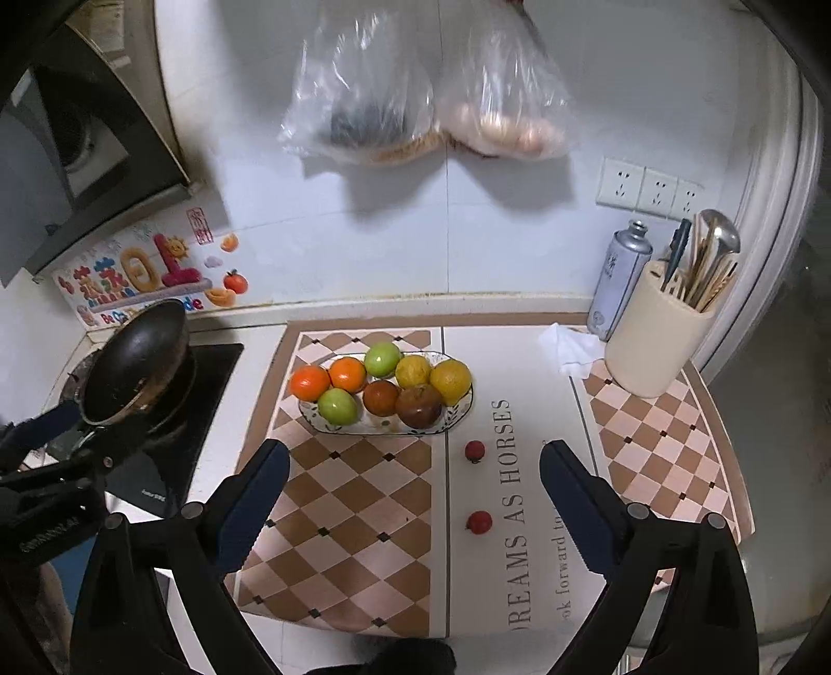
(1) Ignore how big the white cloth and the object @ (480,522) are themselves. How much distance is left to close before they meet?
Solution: around 0.29 m
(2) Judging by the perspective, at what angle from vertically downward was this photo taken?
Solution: around 45 degrees
